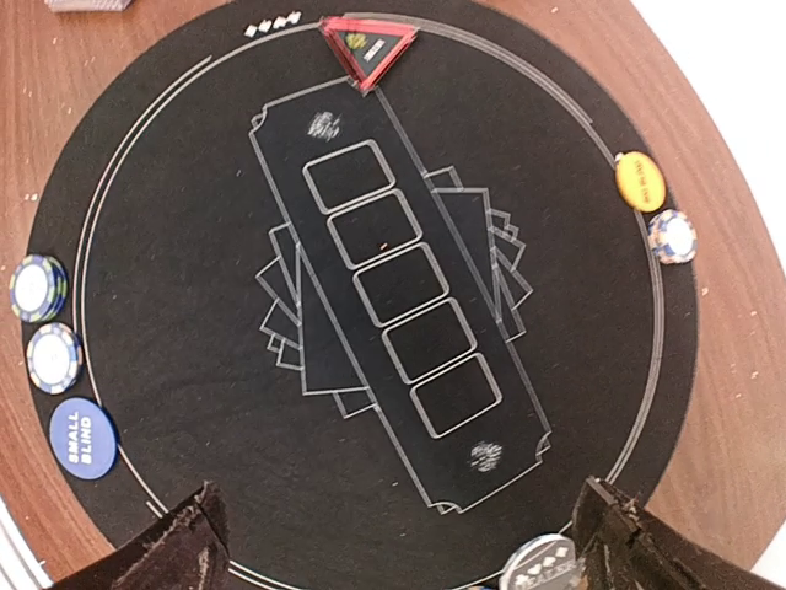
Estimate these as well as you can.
| L/R of the red triangle marker seen at x=366, y=46 w.r.t. gripper | left |
| L/R of the blue-white chip seen at x=82, y=439 w.r.t. gripper | left |
| the blue-white chip seen at x=82, y=439 forward distance from tips along the approach axis (metres) | 0.069 |
